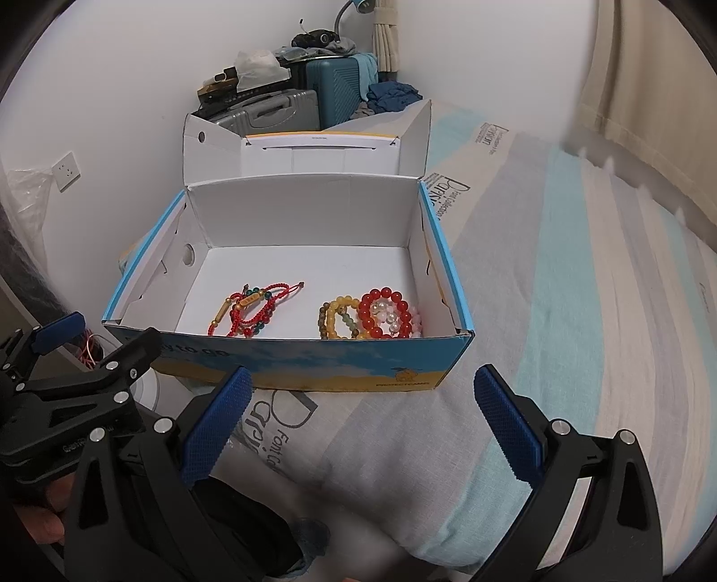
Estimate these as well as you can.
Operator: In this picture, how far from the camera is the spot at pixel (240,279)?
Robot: 14.3 inches
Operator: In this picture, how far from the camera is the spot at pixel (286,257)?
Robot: 15.4 inches
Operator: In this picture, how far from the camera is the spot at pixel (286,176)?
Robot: 12.7 inches
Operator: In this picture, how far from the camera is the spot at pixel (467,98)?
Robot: 37.4 inches
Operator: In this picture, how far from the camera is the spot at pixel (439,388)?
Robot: 11.0 inches
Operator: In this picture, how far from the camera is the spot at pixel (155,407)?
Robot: 27.4 inches
